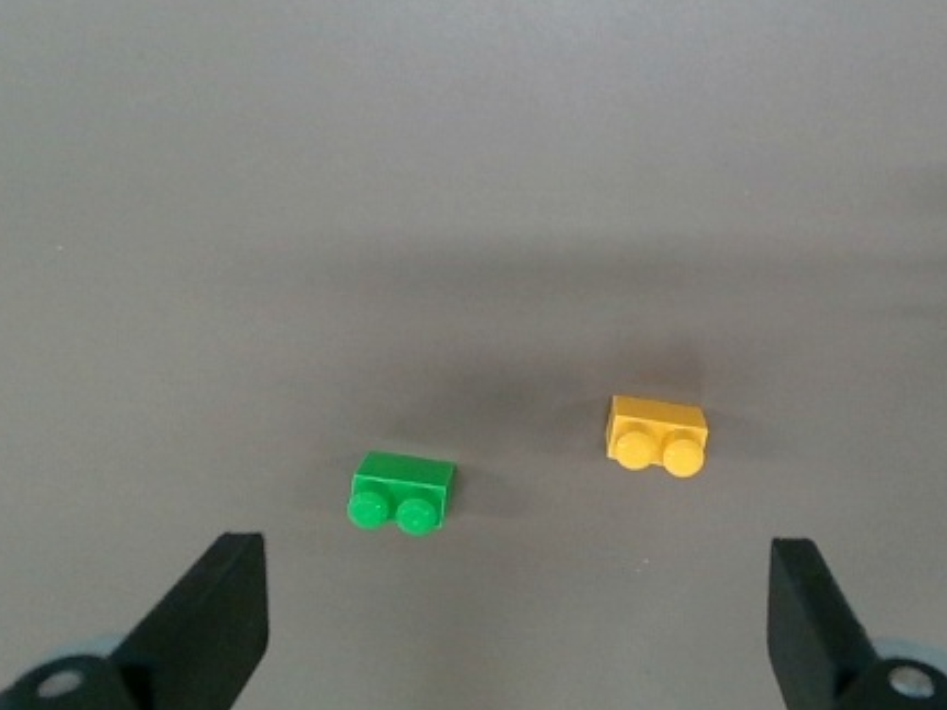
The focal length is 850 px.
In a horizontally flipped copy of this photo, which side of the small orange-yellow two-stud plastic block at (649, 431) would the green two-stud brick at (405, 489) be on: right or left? right
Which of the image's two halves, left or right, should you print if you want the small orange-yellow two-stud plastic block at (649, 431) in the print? right
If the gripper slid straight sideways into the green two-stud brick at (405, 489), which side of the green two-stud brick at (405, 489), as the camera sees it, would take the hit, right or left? right
